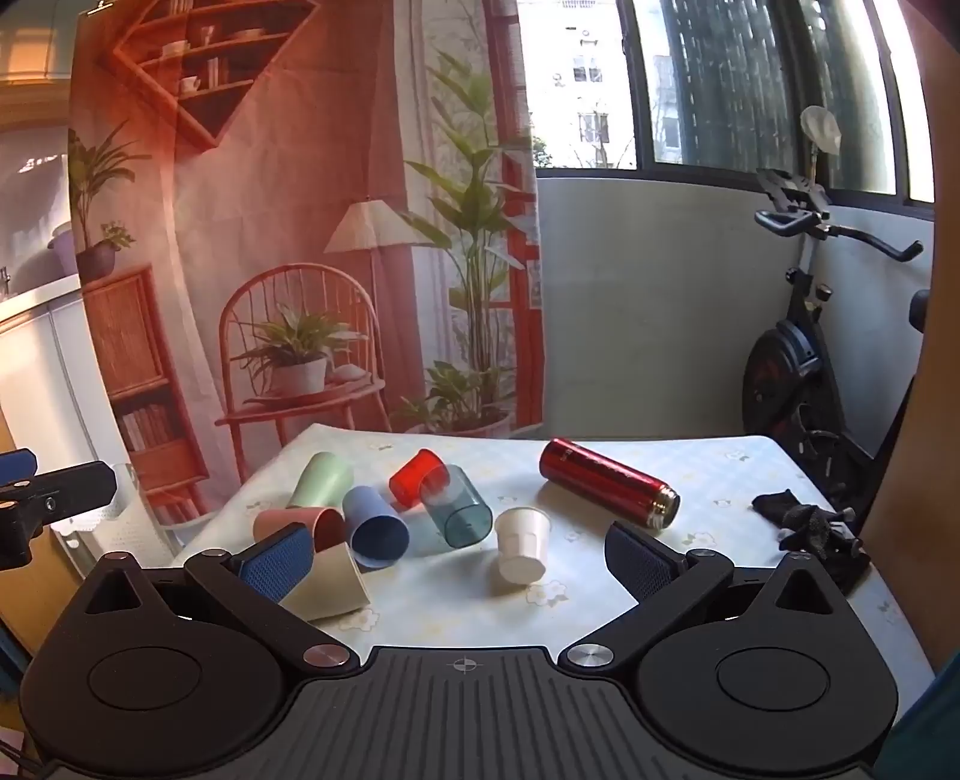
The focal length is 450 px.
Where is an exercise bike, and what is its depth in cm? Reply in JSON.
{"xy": [815, 429], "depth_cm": 78.8}
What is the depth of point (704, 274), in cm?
135.8
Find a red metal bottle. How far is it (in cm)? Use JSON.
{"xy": [645, 499], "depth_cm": 49.6}
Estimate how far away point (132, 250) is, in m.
0.767
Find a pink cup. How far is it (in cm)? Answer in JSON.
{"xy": [328, 529], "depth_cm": 50.2}
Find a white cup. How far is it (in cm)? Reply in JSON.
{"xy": [525, 526], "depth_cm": 46.8}
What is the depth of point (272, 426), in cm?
109.5
